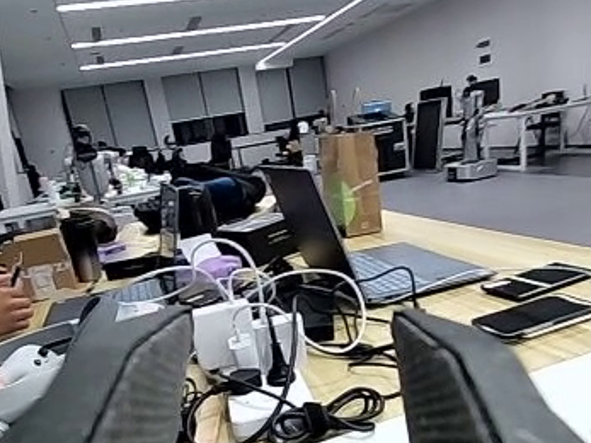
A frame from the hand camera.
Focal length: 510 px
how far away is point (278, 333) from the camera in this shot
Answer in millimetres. It's 591 mm away.
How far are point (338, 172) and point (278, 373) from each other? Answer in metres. Somewhere around 0.977 m.
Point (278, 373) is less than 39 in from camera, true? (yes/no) Yes.
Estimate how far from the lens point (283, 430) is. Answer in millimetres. 489 mm from the camera.
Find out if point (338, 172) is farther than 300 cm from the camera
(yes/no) No.
